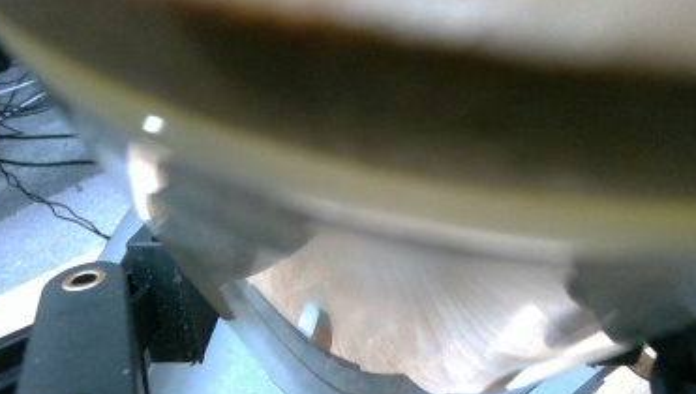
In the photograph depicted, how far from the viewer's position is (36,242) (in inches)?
44.23

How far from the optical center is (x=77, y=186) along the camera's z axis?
124.1cm

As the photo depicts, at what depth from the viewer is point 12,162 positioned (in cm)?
131.5

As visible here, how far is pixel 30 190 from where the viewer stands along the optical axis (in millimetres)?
1241

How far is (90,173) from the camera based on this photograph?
1271 millimetres

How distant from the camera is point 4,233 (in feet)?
3.77

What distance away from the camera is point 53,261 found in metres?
1.09

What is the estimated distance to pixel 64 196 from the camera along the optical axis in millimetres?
1223

